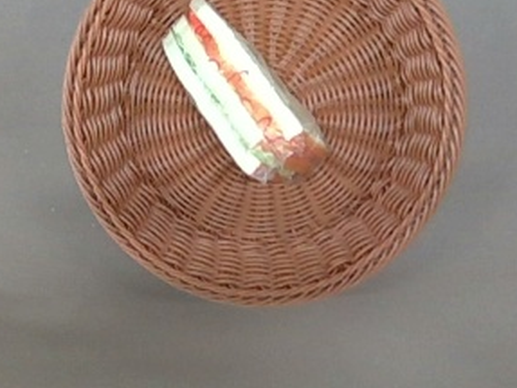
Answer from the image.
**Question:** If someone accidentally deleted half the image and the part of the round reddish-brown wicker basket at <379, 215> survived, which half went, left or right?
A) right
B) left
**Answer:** B

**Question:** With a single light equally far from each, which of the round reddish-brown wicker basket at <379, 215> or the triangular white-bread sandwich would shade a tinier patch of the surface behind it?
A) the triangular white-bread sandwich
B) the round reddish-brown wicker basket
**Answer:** A

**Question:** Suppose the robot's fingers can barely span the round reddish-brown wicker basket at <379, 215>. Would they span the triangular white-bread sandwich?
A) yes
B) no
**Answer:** A

